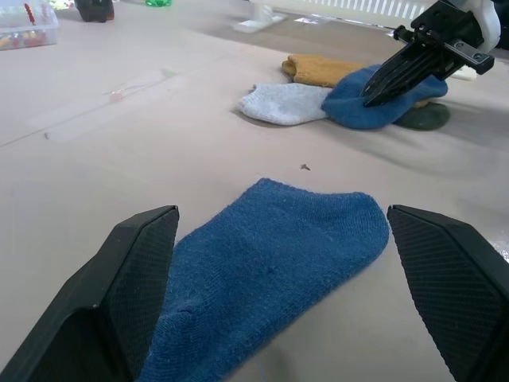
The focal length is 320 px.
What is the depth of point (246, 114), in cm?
29.8
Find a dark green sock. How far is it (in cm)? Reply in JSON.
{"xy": [430, 117], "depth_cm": 32.0}
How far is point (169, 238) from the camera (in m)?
0.094
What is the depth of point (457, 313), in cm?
6.8
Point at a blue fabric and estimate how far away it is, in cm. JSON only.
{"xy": [251, 270], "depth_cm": 15.8}
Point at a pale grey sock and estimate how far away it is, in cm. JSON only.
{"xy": [280, 103], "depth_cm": 31.2}
